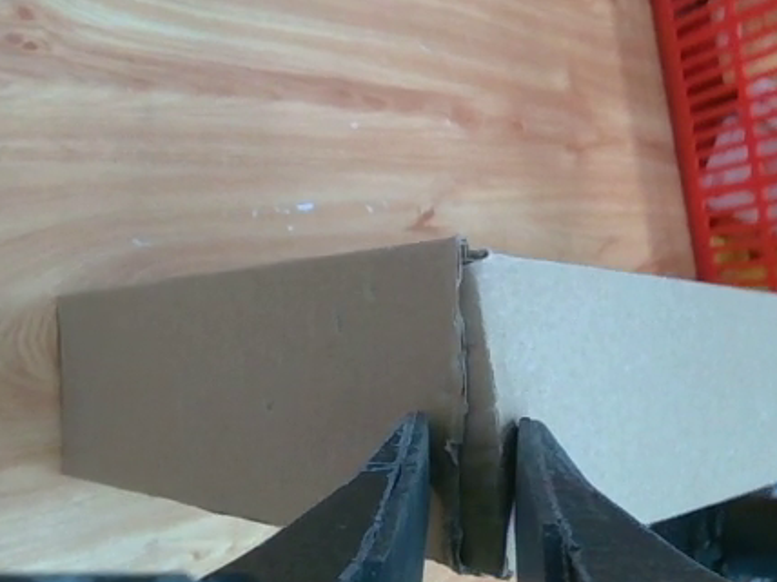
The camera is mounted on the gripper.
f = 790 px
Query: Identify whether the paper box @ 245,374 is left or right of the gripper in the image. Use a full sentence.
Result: Relative to the end effector, the paper box @ 245,374 falls on the left.
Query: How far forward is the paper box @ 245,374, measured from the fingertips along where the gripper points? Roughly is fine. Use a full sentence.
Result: The paper box @ 245,374 lies ahead of the gripper tips, along the gripper axis, by 3 centimetres.
